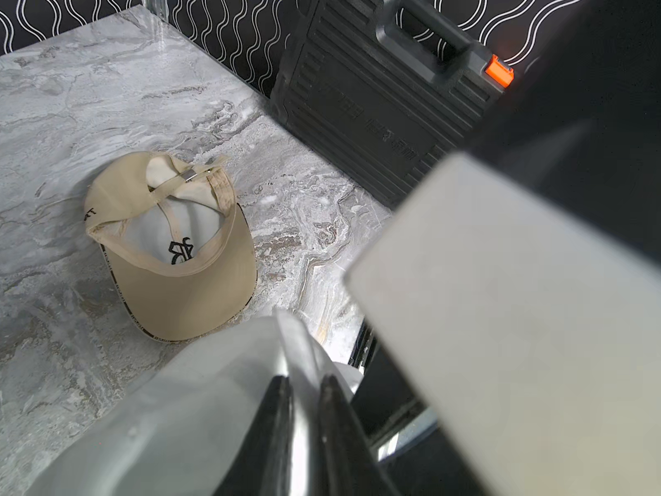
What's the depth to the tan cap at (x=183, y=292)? 358 mm
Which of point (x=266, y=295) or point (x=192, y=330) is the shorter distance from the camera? point (x=192, y=330)
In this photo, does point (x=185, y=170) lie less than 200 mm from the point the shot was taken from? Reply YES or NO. NO
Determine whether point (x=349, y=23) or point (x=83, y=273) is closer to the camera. point (x=83, y=273)
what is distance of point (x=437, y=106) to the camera 418 mm
